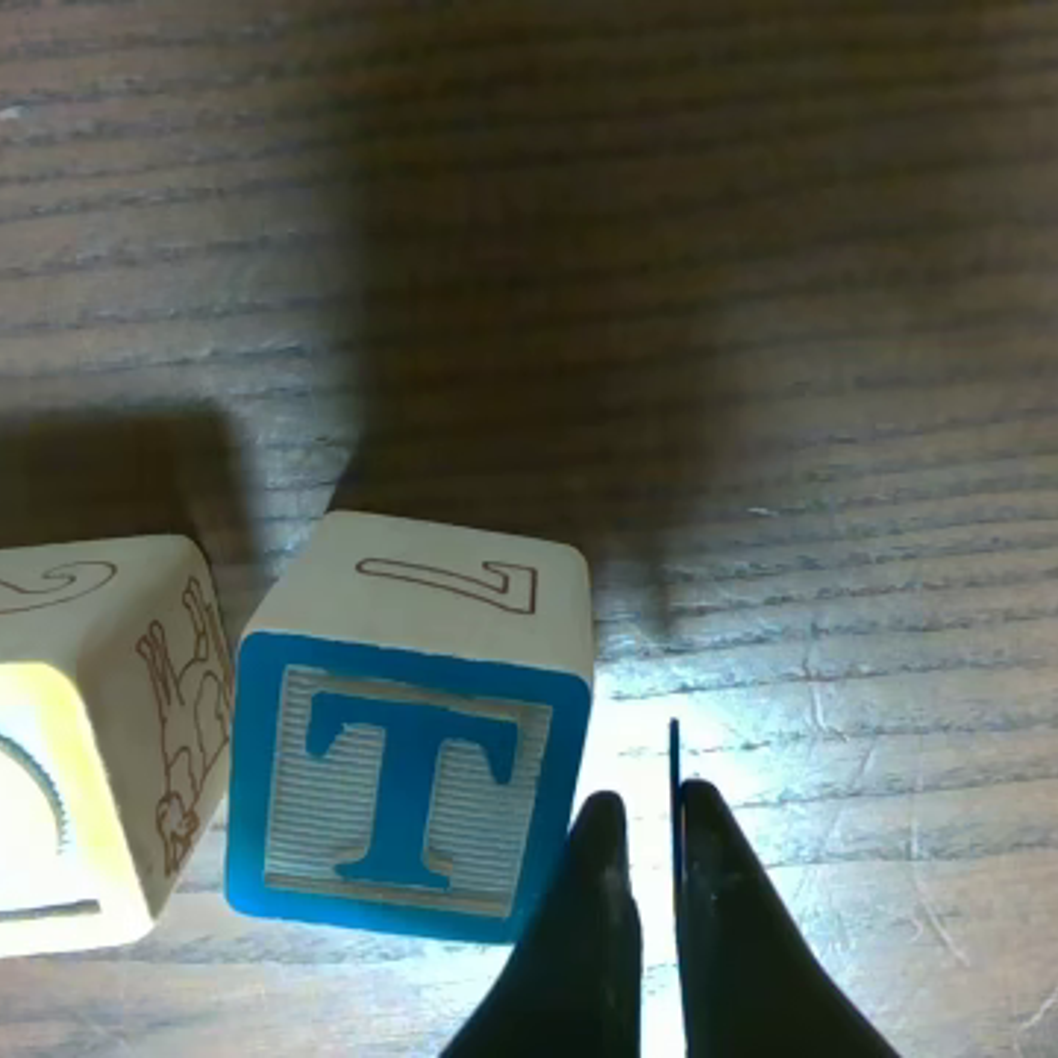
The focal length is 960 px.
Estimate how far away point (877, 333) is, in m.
0.103
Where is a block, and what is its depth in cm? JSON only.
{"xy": [415, 662], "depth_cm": 8.2}
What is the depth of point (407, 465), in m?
0.105
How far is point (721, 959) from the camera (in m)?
0.063
